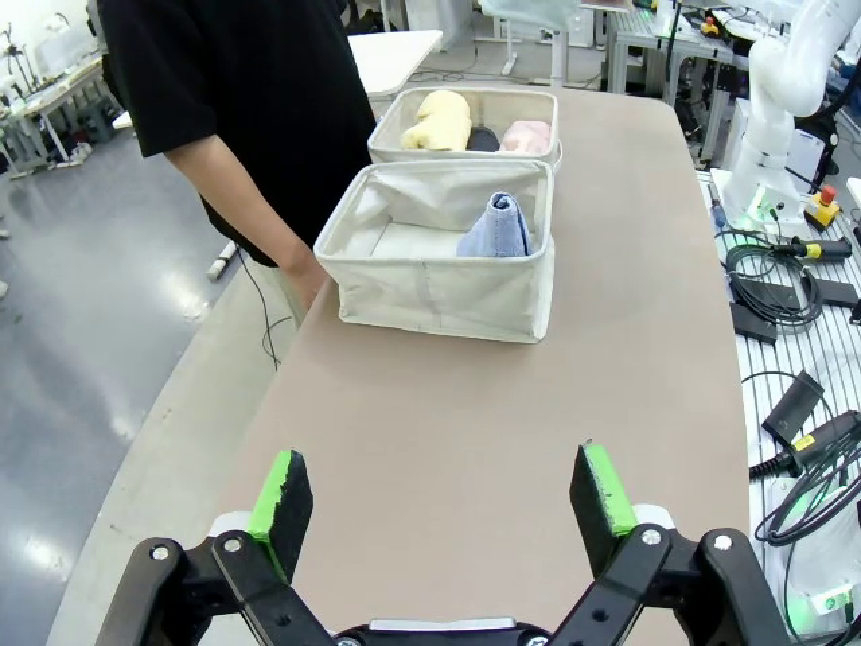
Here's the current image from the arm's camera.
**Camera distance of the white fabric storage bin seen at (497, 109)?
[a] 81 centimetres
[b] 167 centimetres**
[a] 81 centimetres

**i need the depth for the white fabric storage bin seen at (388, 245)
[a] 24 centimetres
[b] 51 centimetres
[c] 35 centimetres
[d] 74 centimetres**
[d] 74 centimetres

